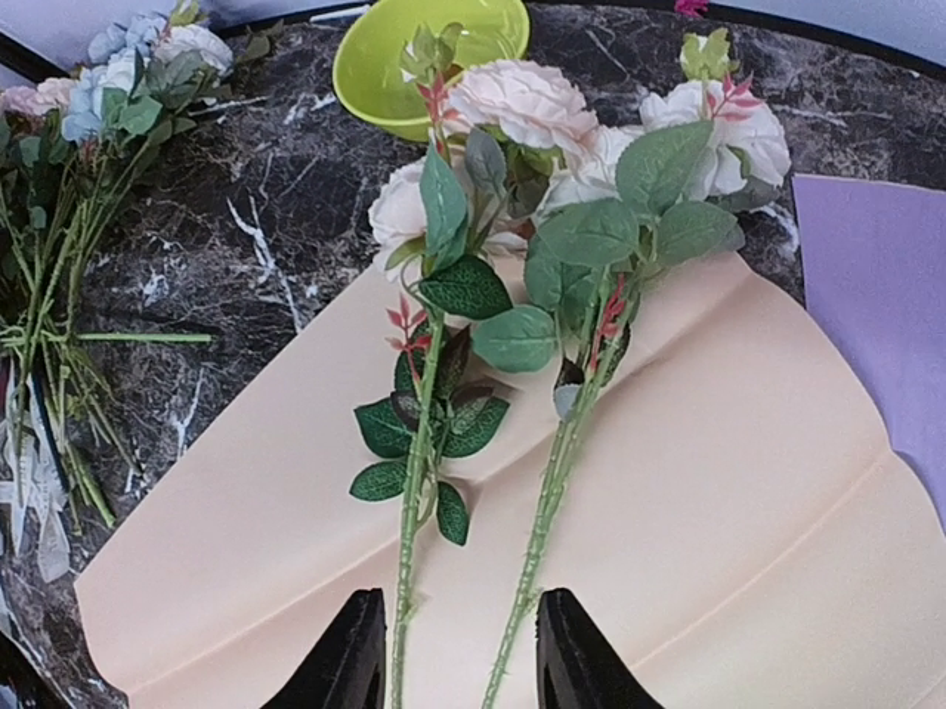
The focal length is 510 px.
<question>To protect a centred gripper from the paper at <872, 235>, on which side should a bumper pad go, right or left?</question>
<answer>right</answer>
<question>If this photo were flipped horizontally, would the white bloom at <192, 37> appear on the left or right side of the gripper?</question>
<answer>right</answer>
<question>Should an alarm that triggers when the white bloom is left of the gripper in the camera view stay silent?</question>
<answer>no</answer>
